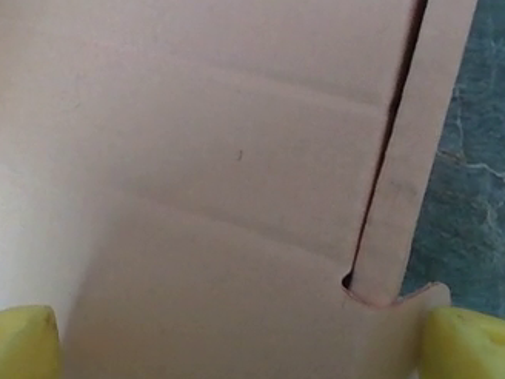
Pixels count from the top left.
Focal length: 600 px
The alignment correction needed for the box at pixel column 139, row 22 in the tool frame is 1.5cm to the left and 4.5cm up.
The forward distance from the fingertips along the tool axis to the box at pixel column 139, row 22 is 1.8cm.
